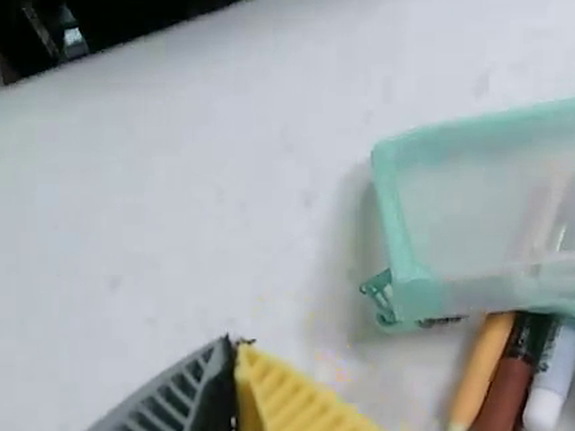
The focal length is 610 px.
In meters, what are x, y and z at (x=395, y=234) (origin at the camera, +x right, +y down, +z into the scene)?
(0.038, 0.007, 0.216)

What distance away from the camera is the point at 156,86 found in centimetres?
36.1

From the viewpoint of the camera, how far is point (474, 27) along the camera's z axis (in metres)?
0.351

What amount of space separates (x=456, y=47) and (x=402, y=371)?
0.636 ft

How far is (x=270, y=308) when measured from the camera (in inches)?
10.08

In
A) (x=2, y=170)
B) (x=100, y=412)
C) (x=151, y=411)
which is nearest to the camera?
(x=151, y=411)

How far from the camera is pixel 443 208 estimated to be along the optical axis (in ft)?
0.905

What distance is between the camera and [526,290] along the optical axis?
0.210 meters

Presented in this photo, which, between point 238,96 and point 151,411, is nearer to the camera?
point 151,411

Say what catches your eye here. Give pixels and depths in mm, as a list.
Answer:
- glue stick [556, 371]: 207 mm

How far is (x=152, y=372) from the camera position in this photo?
245 mm

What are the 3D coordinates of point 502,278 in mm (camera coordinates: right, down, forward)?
(72, 21, 208)

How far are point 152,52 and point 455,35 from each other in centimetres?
18.0

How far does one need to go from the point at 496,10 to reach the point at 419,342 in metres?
0.216

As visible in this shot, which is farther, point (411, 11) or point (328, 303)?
point (411, 11)

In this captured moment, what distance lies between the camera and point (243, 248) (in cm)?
27.8

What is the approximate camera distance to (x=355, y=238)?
0.894 feet

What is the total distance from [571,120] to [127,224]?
0.215 m
